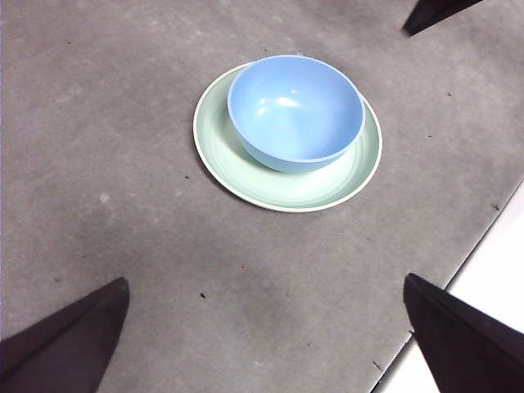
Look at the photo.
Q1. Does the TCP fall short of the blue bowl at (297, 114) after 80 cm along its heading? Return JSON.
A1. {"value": false}

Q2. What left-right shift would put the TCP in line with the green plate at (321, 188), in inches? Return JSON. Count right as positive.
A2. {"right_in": 2.1}

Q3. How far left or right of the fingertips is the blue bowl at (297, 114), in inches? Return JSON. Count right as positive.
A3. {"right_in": 1.3}

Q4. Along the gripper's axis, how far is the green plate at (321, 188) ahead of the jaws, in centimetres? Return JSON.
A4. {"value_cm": 25.7}

